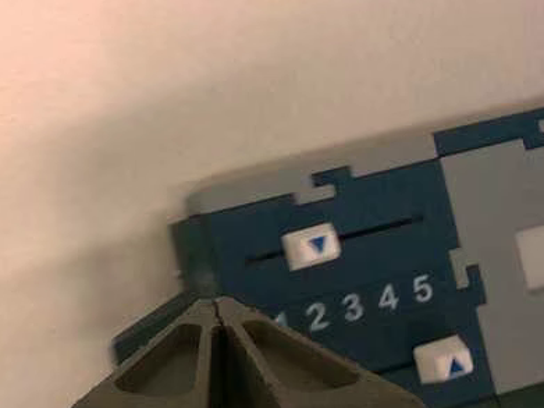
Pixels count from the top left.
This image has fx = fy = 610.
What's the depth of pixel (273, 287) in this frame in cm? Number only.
23.9

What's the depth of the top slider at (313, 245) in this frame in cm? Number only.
23.4

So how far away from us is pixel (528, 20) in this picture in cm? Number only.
36.8

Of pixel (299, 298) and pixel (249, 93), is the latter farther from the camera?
yes

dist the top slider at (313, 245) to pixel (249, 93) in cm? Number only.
12.5

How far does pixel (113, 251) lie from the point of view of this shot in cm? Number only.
30.9

